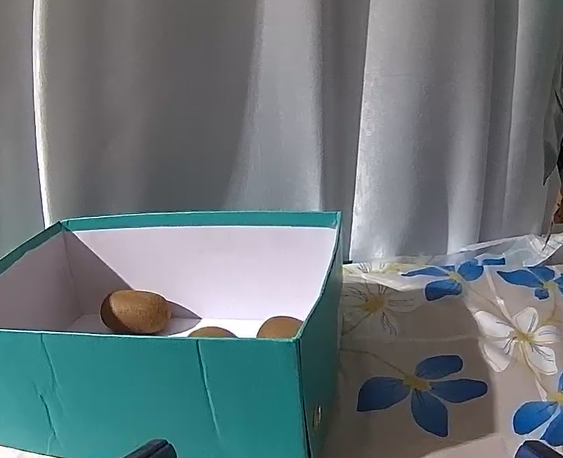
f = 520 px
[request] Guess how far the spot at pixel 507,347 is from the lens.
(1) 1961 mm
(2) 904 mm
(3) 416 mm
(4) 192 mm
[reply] (3) 416 mm
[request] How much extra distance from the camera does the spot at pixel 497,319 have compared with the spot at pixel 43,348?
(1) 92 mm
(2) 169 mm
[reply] (2) 169 mm
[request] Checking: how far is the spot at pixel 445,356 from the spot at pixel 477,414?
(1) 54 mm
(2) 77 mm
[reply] (2) 77 mm
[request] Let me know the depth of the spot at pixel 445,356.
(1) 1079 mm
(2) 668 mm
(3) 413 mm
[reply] (3) 413 mm
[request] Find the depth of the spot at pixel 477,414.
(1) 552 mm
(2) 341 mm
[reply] (2) 341 mm
